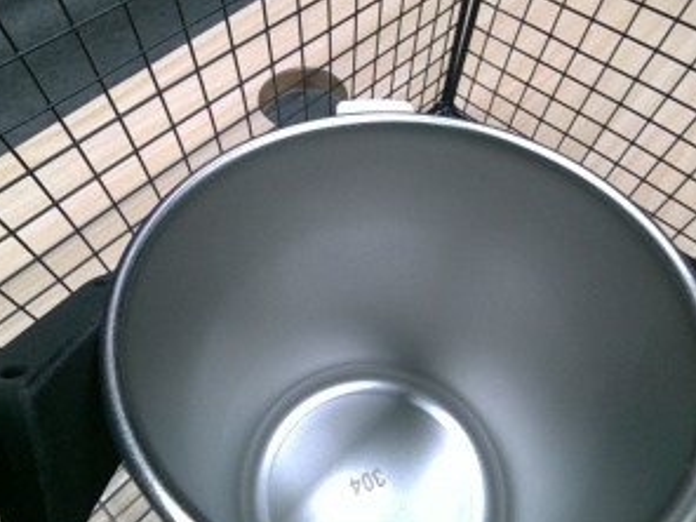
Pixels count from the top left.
distance camera the spot at pixel <360, 52>
(Unit: mm) Format: JSON
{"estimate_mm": 301}
From the spot at pixel <520, 38>, how far is the spot at pixel <83, 252>? (Unit: mm) Format: JSON
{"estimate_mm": 273}
Quick one: depth of the spot at pixel <605, 88>? (Unit: mm) Format: JSON
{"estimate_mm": 288}
